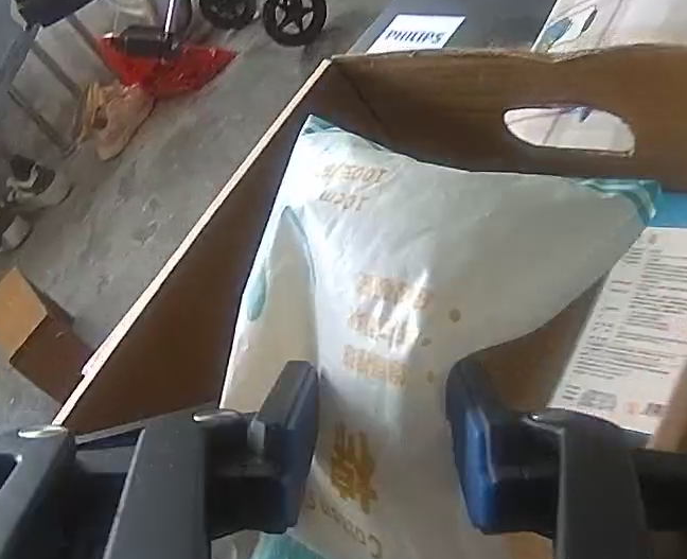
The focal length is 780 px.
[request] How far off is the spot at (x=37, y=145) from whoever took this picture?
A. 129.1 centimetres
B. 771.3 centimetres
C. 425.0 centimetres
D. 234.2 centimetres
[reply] D. 234.2 centimetres
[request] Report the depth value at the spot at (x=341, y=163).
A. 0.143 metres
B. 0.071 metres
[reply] A. 0.143 metres
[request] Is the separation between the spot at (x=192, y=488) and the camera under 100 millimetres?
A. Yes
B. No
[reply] A. Yes
